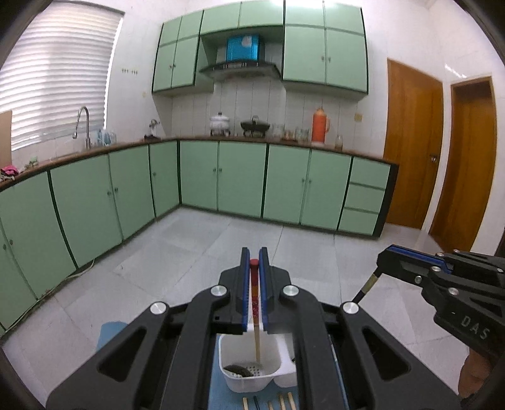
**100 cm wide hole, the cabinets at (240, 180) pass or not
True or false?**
True

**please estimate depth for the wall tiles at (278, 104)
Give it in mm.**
That's 1934 mm.

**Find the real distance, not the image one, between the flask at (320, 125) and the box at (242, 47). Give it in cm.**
I'd say 118.1 cm.

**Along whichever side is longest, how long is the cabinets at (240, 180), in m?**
It's 0.686 m long.

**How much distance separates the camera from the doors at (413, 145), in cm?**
Estimated at 162.3 cm.

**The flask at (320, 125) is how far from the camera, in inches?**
Roughly 58.0 in.

